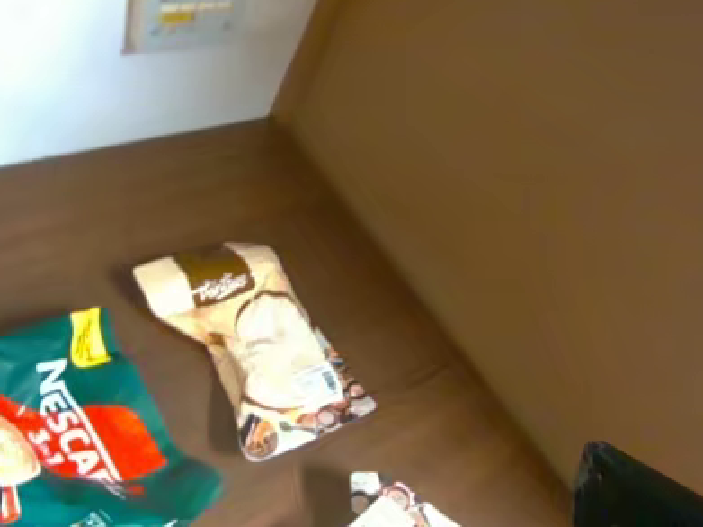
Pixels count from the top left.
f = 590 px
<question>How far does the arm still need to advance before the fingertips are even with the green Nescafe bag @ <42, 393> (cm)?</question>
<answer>~27.9 centimetres.</answer>
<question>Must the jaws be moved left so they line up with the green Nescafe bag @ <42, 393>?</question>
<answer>Yes.</answer>
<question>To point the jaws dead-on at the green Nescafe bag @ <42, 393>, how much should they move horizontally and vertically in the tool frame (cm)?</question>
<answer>18.4 centimetres left, 20.2 centimetres down.</answer>
